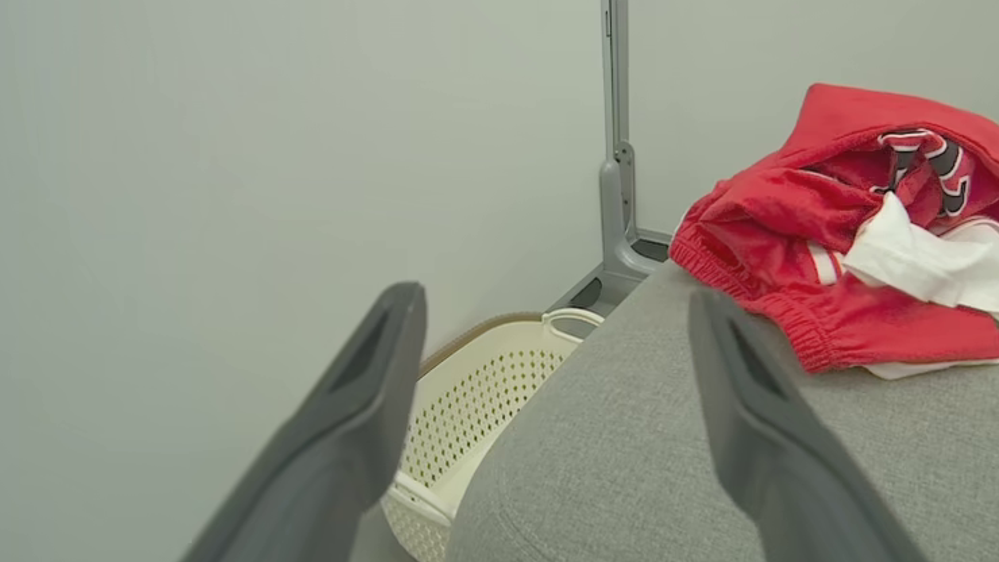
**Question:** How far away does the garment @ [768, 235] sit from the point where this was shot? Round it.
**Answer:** I'd estimate 0.39m.

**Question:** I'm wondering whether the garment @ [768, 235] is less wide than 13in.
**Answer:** Yep.

